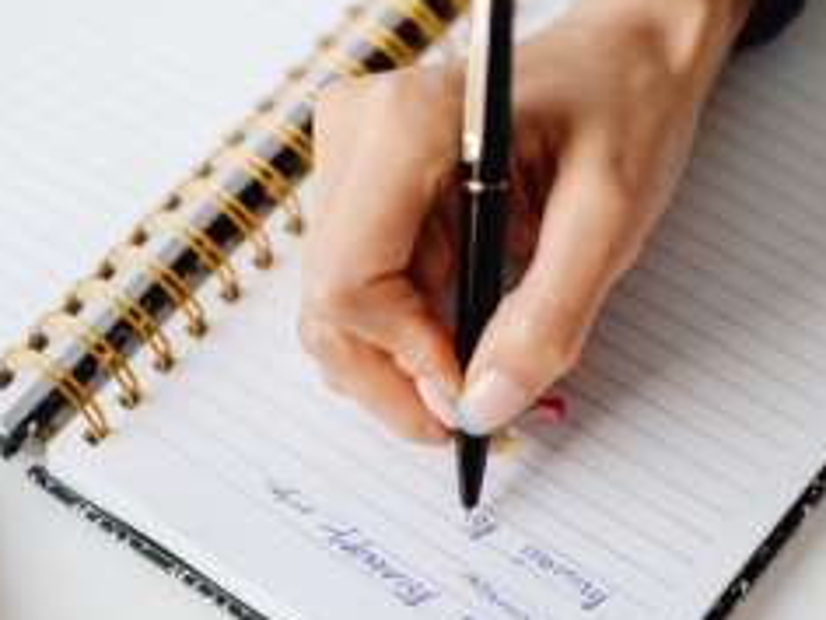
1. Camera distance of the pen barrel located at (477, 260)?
approximately 50.7 cm
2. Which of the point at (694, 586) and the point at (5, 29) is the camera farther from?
the point at (5, 29)
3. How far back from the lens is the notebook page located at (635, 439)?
approximately 53.2 cm
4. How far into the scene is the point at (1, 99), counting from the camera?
approximately 58.5 cm
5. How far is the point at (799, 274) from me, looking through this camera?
approximately 54.8 cm
